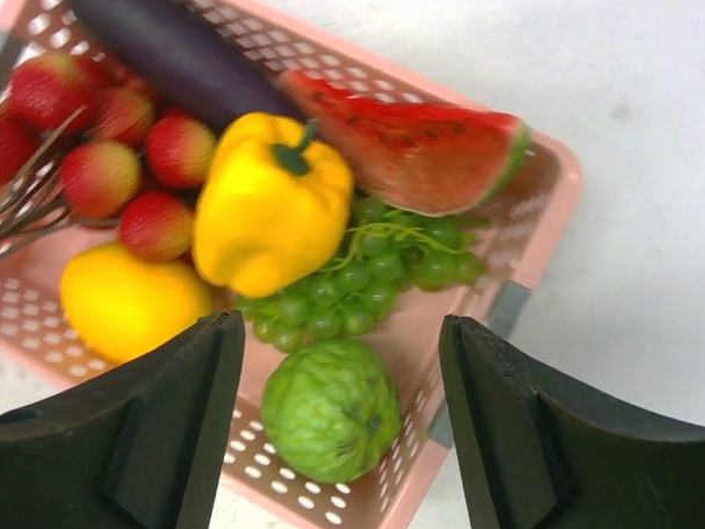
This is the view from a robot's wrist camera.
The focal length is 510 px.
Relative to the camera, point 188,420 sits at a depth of 4 inches.
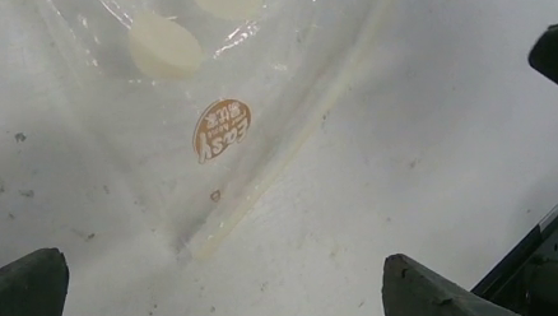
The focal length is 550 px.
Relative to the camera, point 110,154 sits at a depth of 9 inches.
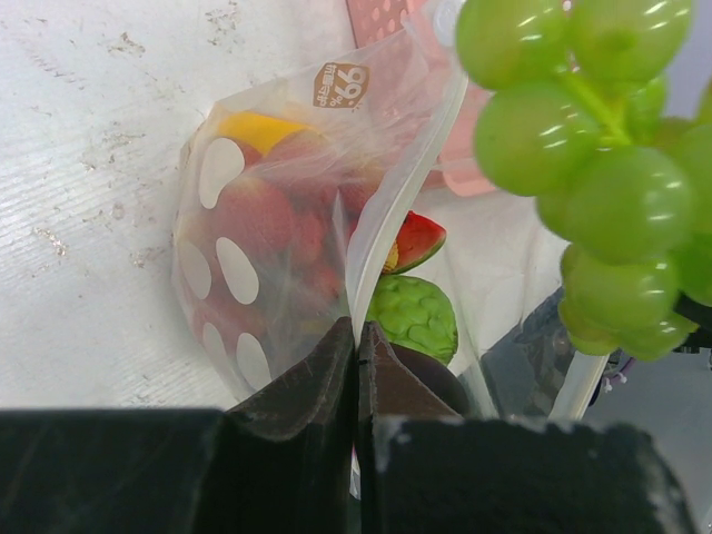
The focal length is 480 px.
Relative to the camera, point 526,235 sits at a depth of 20 inches.
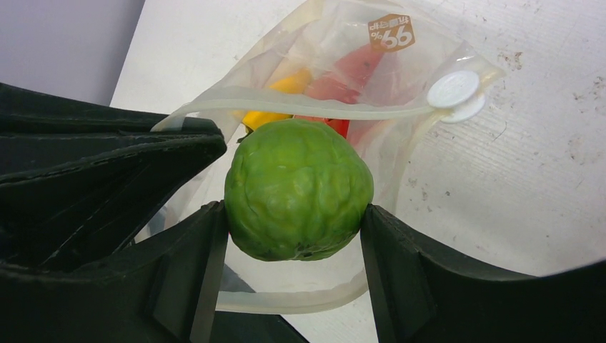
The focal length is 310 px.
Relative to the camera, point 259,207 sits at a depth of 5 inches.
